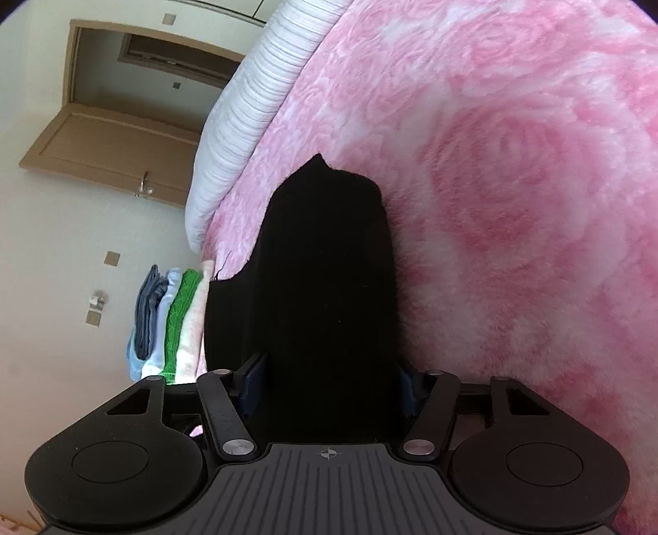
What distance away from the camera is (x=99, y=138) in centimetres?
161.0

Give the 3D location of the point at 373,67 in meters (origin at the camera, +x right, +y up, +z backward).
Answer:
(0.052, 0.250, -0.285)

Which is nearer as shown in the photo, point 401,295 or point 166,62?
point 401,295

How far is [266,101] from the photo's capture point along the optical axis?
61.2cm

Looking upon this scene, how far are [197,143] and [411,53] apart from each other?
237.1 cm

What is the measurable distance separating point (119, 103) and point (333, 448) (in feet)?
13.269

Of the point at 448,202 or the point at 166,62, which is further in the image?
the point at 166,62

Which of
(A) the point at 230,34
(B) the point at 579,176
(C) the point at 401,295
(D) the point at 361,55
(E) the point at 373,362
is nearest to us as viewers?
(B) the point at 579,176

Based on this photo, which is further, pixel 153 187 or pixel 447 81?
pixel 153 187

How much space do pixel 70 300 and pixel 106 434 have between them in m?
1.884

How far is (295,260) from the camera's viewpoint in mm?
153

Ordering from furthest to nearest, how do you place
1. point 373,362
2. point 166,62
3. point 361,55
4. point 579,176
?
point 166,62, point 361,55, point 373,362, point 579,176

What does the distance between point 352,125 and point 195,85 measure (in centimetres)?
340.8

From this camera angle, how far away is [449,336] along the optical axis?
12.3cm

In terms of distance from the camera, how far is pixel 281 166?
0.488m

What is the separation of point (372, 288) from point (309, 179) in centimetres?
7.1

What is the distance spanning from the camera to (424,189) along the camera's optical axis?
0.533 feet

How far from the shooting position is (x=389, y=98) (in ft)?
0.768

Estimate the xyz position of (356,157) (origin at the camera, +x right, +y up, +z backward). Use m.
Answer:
(0.026, 0.115, -0.258)

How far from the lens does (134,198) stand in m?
1.722

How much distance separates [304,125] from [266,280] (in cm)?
38.6

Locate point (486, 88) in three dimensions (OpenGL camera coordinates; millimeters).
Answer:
(91, 113, -133)

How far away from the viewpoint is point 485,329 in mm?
109
